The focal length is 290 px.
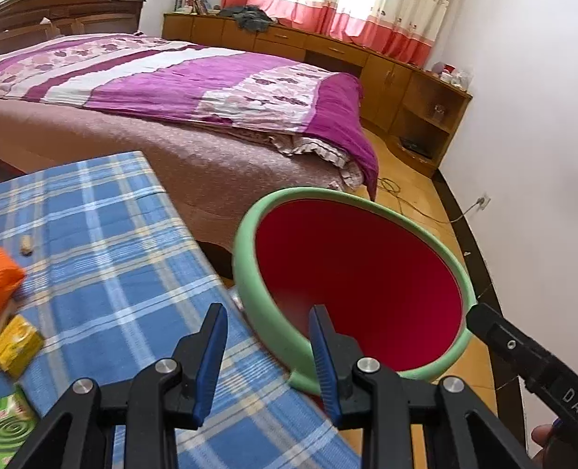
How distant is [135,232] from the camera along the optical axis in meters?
0.255

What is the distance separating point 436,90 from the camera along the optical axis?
6.681ft

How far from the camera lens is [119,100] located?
2.269 feet

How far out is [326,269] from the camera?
40.9cm

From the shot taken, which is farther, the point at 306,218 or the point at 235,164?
the point at 235,164

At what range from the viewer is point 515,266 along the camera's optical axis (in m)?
1.003

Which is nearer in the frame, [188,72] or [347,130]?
[347,130]

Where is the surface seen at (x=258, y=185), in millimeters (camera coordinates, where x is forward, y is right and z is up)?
(655, -70, 112)

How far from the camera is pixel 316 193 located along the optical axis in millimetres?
338

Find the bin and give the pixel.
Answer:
[261,256]

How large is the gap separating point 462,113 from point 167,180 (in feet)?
7.218

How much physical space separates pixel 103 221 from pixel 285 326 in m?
0.214

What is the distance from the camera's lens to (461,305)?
0.249 m

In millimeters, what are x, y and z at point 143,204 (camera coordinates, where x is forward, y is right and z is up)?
(287, -160, 34)

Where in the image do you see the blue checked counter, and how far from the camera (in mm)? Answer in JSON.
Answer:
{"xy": [112, 256], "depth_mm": 225}

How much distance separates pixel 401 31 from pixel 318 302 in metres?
3.228

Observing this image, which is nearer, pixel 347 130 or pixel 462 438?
pixel 462 438

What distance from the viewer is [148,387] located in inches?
2.46

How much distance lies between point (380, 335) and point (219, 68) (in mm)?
1280
